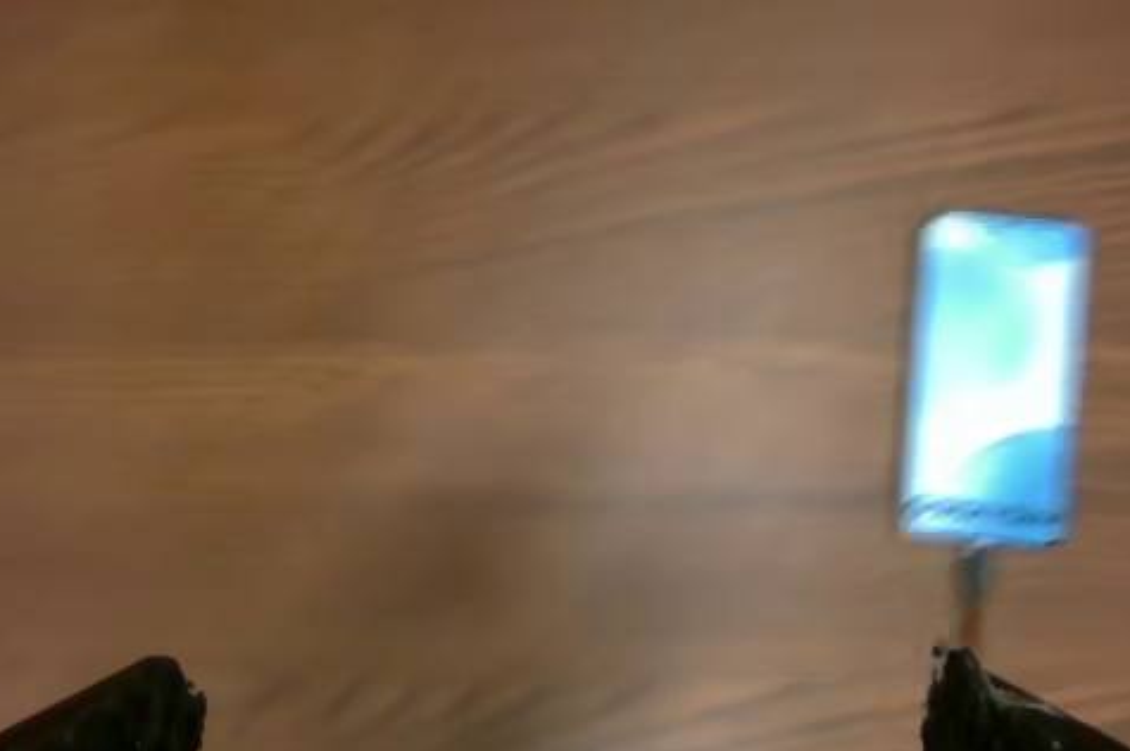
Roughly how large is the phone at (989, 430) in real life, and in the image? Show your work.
Actual size ~ 16.6 cm
Edges: (981, 548), (1005, 214)
Size in pixels = sqrt((1005 - 981)**2 + (548 - 214)**2) = 335 px
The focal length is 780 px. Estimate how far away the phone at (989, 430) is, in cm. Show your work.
Distance from the camera = focal length * actual size / size in pixels = 780 * 16.6 / 335 = 38.7 cm
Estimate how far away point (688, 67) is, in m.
0.40
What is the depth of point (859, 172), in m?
0.39
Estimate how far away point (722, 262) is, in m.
0.39
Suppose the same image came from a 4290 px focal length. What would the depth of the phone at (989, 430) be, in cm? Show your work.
Distance from the camera = focal length * actual size / size in pixels = 4290 * 16.6 / 335 = 212.6 cm
